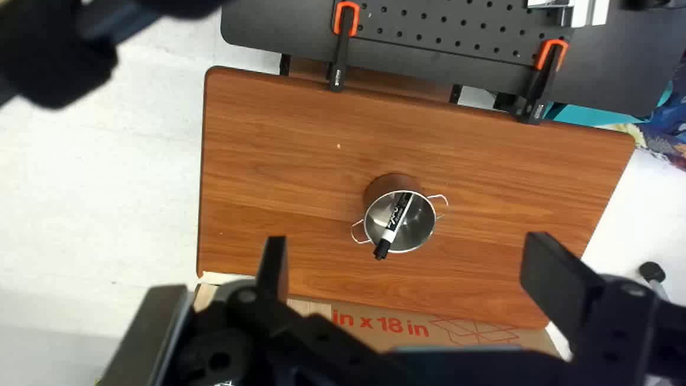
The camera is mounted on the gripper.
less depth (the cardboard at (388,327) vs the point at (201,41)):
The cardboard at (388,327)
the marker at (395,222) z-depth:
62.3 cm
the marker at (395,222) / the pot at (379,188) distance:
5.6 cm
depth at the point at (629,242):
144.1 cm
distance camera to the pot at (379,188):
61.2 cm
